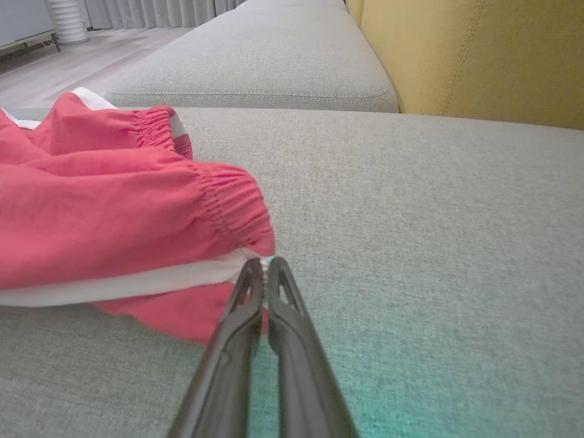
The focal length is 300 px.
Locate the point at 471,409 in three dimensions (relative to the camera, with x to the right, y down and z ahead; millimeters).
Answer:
(66, 70, 109)

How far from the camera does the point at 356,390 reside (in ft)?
0.364

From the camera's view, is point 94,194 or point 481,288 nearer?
point 94,194

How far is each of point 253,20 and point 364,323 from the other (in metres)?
0.977

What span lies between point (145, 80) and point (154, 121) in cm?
44.9

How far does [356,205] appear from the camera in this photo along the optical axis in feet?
0.626

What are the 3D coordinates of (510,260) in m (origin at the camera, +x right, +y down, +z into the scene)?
(0.114, 0.022, 0.164)

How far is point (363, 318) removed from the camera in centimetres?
13.3

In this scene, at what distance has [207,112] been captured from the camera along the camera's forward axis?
13.12 inches

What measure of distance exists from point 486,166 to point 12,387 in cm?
31.1

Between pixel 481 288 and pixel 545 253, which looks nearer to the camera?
pixel 481 288

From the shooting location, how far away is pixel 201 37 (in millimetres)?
736

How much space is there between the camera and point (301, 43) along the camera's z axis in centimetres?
65.9

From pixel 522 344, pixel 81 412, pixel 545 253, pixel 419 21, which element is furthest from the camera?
pixel 419 21

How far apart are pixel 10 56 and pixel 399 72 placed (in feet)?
10.301

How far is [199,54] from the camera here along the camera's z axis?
606mm

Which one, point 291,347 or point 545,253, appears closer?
point 291,347

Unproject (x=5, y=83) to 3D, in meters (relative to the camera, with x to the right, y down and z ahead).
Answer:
(-1.829, -0.884, 1.760)

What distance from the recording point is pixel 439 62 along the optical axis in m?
0.469

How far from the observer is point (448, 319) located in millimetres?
135

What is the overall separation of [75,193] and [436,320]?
159 mm

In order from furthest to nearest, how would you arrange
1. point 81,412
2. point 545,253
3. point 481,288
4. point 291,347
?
1. point 545,253
2. point 481,288
3. point 81,412
4. point 291,347

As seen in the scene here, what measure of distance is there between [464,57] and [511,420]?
460 mm
